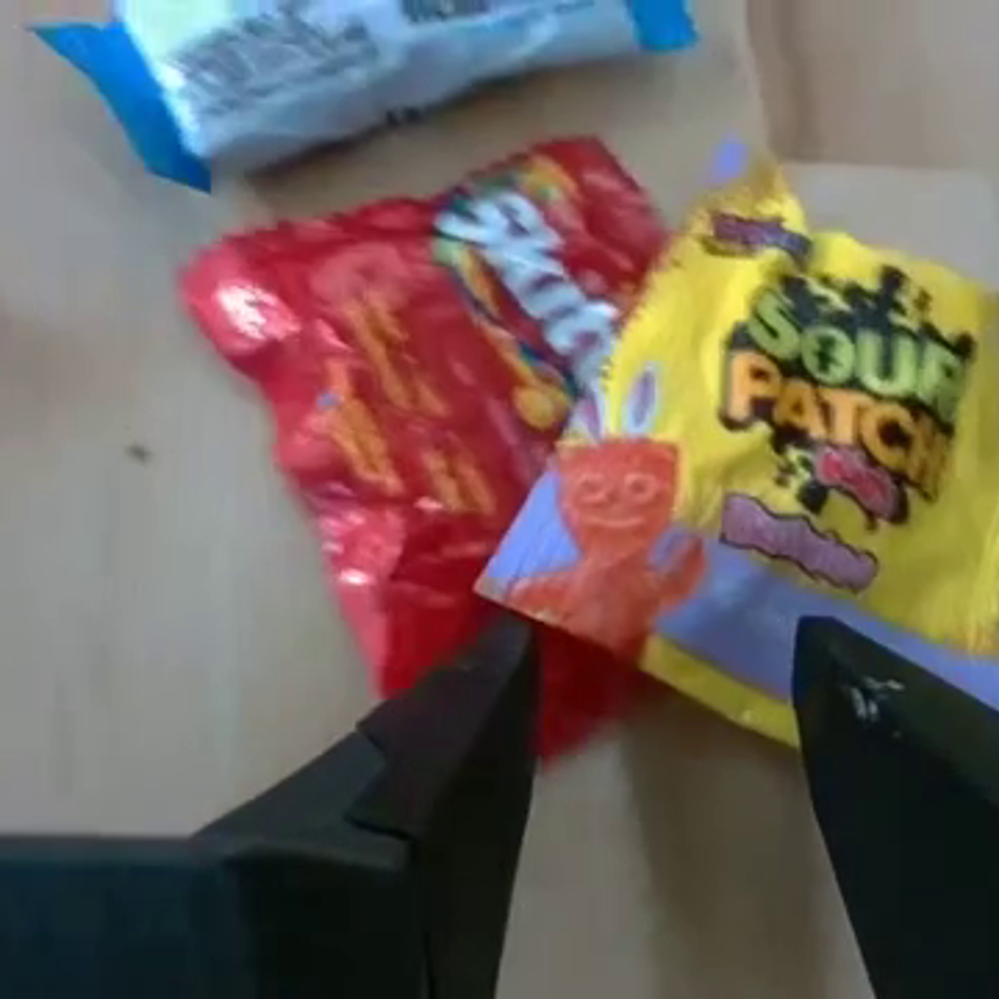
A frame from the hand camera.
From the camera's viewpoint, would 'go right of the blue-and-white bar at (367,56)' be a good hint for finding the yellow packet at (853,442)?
Yes
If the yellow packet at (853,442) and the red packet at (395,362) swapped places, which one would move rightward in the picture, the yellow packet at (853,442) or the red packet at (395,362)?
The red packet
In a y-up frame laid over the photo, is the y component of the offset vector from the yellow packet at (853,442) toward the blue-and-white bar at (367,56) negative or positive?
Positive
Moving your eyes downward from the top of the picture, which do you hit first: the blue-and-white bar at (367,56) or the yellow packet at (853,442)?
The blue-and-white bar
